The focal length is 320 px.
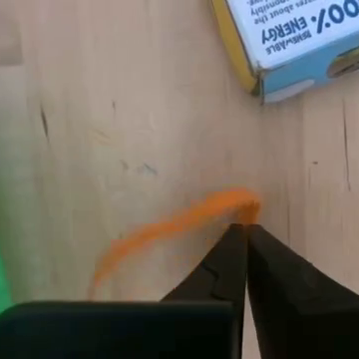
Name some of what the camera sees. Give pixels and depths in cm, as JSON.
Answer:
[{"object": "box", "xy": [353, 36], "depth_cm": 7.1}]

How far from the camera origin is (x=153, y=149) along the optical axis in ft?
0.349

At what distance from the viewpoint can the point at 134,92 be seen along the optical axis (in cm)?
10.5

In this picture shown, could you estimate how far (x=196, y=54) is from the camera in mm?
102

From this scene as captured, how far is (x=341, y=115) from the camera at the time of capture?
97 mm

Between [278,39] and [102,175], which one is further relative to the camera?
[102,175]

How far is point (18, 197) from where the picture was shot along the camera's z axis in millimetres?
114

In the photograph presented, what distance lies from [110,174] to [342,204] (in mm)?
76

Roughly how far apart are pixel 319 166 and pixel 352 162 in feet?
0.035

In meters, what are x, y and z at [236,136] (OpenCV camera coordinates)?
(0.019, -0.014, 0.102)

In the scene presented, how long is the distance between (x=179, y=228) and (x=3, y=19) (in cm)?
8.7

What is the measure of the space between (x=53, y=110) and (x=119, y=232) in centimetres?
4.5

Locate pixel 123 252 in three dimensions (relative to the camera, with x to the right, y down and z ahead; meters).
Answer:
(-0.018, 0.024, 0.111)

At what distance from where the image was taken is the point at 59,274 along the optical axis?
0.375 feet

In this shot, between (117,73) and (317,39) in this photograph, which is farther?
(117,73)

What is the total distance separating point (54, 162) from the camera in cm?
11.1

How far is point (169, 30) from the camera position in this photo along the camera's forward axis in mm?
102
